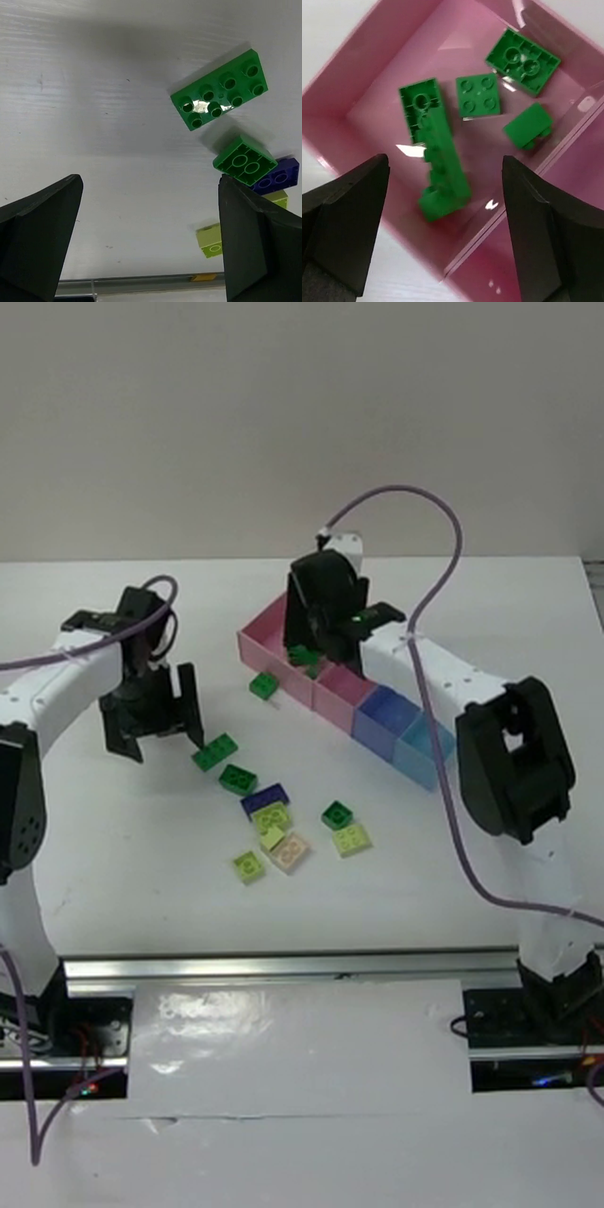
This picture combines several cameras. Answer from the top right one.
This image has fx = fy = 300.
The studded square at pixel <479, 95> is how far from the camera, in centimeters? Looks like 22.6 centimeters.
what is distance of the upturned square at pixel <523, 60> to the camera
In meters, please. About 0.226 meters.
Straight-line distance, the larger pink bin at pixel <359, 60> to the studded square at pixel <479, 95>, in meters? Looks like 0.093 meters.
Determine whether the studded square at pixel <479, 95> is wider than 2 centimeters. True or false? True.
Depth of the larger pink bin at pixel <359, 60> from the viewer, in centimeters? About 21.7 centimeters from the camera.
